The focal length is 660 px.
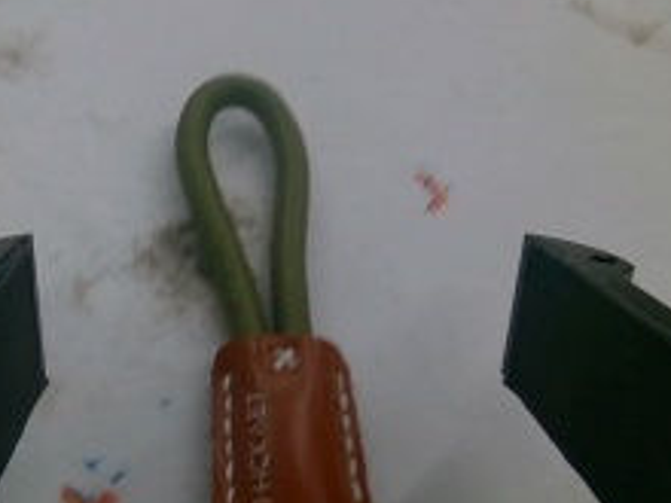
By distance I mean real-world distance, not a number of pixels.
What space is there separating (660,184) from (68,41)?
148 millimetres

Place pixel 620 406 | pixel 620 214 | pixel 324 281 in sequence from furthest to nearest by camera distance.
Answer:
pixel 620 214 → pixel 324 281 → pixel 620 406

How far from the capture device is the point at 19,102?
0.15 metres

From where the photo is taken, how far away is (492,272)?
5.77 inches

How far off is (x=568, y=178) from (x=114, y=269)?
0.11 m

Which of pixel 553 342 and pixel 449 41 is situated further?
pixel 449 41

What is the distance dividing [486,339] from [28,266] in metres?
0.09

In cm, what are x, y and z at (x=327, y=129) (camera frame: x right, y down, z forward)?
(-0.2, -2.9, 16.1)

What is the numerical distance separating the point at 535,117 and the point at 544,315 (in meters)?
0.09

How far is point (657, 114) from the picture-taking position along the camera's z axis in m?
0.19

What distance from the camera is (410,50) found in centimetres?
18.4

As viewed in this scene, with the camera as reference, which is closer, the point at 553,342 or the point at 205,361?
the point at 553,342

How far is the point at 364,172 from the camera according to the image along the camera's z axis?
15.5 cm

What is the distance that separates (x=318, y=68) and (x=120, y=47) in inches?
2.00

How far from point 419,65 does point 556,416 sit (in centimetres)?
11.2

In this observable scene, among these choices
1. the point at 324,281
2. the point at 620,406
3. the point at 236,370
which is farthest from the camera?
the point at 324,281

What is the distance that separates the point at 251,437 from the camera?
105 mm

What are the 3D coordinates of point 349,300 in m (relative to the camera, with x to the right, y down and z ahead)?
(0.002, 0.010, 0.135)

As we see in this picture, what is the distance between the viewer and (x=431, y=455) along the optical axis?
0.12 metres

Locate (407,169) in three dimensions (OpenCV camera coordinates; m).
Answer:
(0.016, -0.019, 0.158)

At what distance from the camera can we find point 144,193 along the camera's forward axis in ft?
0.46

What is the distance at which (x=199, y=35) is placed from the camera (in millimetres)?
171

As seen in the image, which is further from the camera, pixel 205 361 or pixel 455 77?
pixel 455 77
